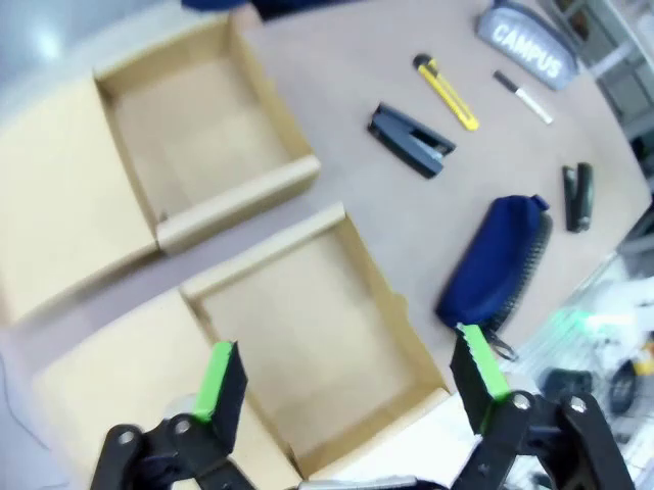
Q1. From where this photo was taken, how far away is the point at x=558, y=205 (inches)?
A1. 22.3 inches

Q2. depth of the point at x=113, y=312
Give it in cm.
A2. 38.1 centimetres

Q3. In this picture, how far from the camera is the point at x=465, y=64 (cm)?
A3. 56.5 centimetres

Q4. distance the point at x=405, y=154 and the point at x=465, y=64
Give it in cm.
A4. 25.5 centimetres

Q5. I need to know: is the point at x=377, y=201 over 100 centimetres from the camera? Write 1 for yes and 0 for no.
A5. 0

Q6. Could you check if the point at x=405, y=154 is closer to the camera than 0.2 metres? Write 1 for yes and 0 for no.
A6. 0

